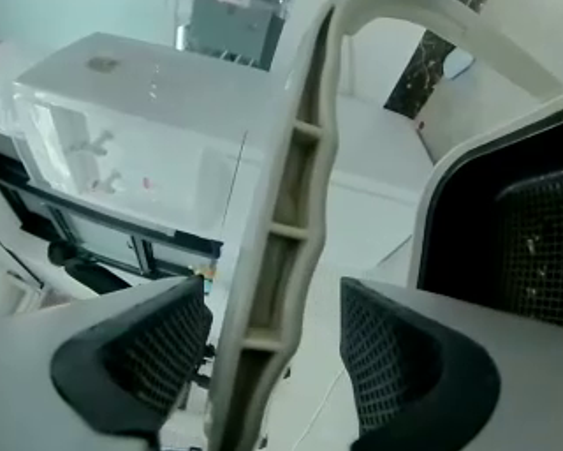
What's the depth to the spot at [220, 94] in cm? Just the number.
43.8
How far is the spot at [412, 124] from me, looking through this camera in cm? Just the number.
57.3
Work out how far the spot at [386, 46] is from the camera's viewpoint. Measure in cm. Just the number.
45.1
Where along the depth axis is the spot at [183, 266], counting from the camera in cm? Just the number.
241.0
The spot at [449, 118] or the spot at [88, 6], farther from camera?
spot at [88, 6]
